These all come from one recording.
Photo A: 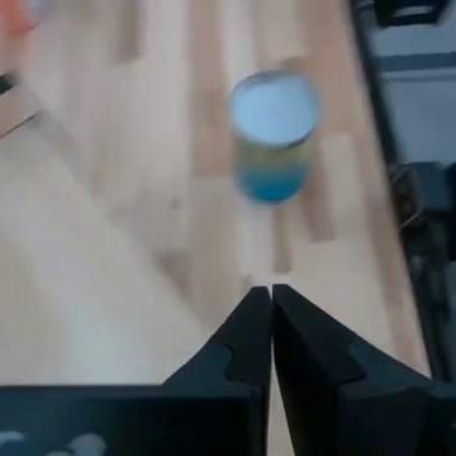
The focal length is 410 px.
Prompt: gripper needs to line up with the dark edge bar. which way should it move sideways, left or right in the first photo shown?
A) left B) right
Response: B)

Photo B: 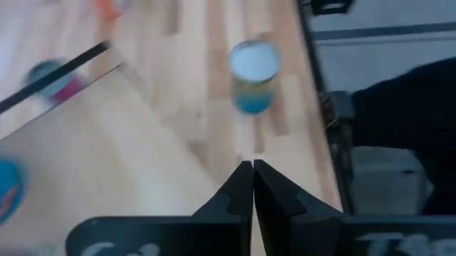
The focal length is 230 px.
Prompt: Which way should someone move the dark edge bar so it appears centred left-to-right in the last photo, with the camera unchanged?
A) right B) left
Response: B)

